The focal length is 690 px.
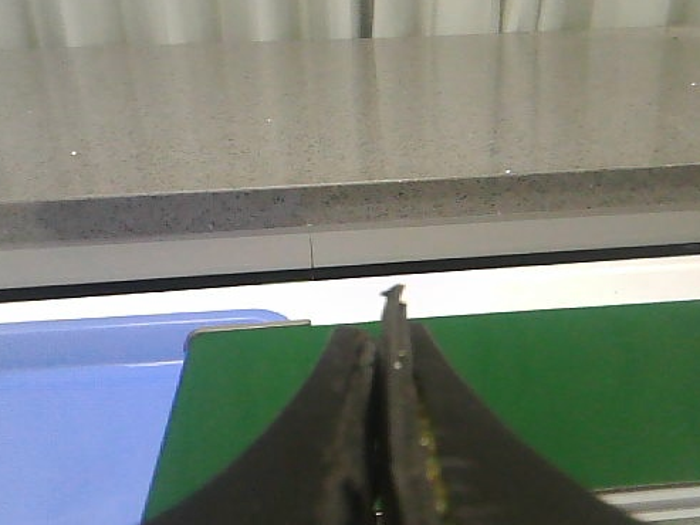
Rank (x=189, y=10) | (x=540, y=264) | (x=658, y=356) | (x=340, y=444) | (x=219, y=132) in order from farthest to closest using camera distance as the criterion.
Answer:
(x=189, y=10)
(x=219, y=132)
(x=540, y=264)
(x=658, y=356)
(x=340, y=444)

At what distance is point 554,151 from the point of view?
24.68 inches

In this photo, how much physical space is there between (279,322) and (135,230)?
21.1cm

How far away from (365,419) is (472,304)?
507 millimetres

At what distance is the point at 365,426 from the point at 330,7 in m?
1.08

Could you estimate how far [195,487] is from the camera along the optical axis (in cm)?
34.8

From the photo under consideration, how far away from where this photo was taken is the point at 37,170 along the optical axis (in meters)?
0.64

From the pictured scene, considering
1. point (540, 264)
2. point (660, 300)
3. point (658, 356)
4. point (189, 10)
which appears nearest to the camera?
point (658, 356)

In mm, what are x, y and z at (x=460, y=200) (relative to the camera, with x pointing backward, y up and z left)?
(-602, 54, -97)

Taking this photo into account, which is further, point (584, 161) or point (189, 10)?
point (189, 10)

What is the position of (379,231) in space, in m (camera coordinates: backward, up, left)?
(-0.618, 0.027, -0.027)

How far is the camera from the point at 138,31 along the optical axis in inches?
43.18

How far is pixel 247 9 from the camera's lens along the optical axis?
1076 millimetres

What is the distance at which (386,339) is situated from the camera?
0.372ft

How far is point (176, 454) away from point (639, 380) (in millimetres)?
252

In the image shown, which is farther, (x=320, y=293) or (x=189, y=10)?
(x=189, y=10)

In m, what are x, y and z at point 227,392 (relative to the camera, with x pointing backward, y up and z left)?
(-0.405, -0.073, 0.069)

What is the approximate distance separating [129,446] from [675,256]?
0.49 meters

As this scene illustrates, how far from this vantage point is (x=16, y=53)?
108.4 centimetres

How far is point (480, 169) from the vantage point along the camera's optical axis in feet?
1.97

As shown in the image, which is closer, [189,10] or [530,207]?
[530,207]

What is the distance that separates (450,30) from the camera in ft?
3.64
